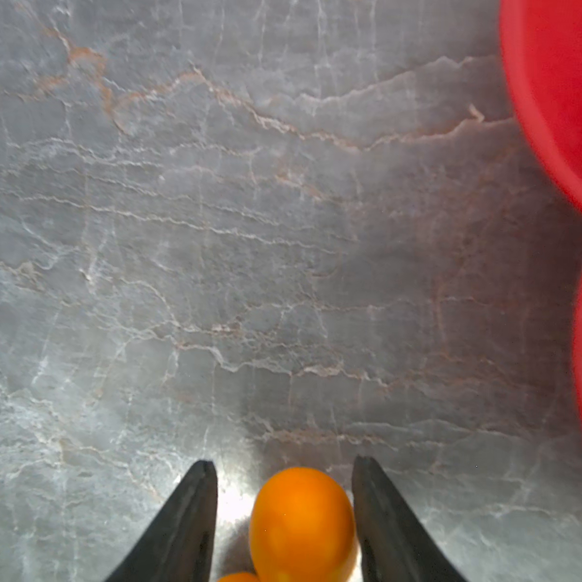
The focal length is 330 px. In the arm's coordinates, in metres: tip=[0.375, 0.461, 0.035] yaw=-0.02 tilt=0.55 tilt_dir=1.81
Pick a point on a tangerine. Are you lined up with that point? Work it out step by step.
Tangerine: at (302, 519)
Spot straight below the gripper: (286, 474)
Error right in the picture ≈ 0.005 m
Error up in the picture ≈ -0.008 m
Picture right, in the arm's axes = (cos(yaw), sin(yaw)) = (cos(-0.02), sin(-0.02)) = (1.000, -0.020)
Picture up, in the arm's axes = (-sin(yaw), cos(yaw)) = (0.020, 1.000)
Move = error right × picture right + error up × picture up = 0.005 × (1.000, -0.020) + (-0.008) × (0.020, 1.000) = (0.005, -0.008) m
Target = tip + move = (0.375, 0.461) + (0.005, -0.008) = (0.380, 0.453) m
Distance to move = √(0.005² + (-0.008)²) = 0.009 m
Lined up (within 0.02 m)? 0.009 < 0.02, so yes
